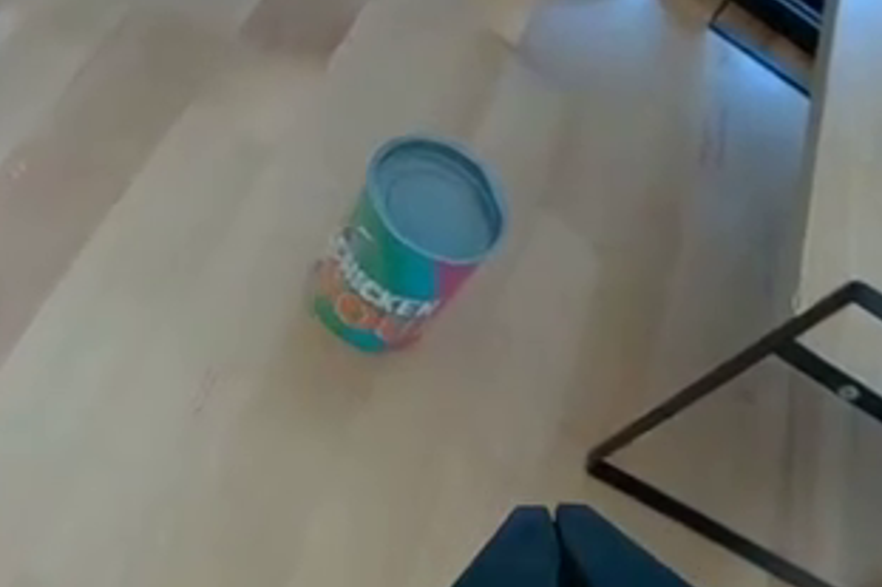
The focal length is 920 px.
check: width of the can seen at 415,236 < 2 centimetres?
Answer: No
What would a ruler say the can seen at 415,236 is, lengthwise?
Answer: About 10.1 centimetres, I think.
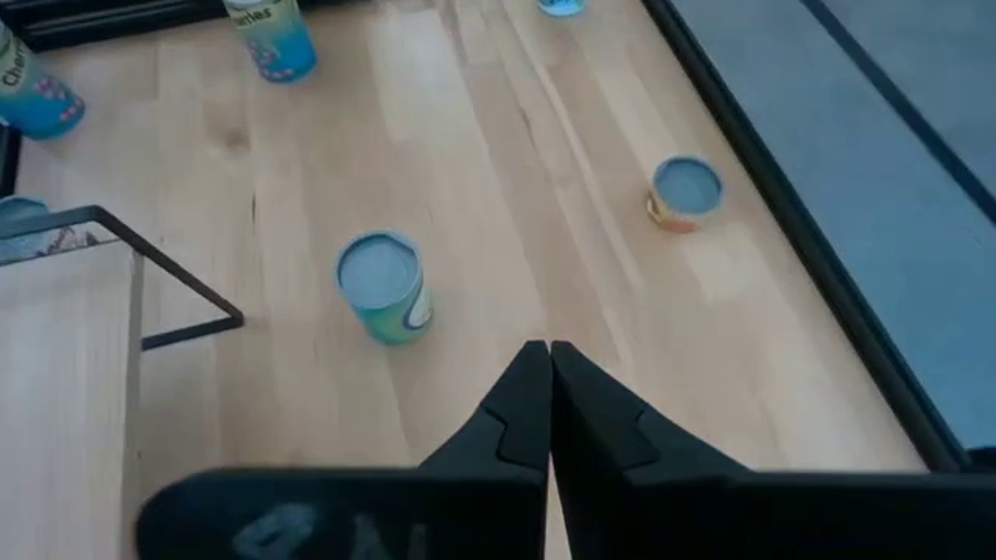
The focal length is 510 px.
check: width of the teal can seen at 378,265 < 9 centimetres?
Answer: Yes
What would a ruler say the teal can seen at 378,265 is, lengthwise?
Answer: About 9.3 centimetres, I think.
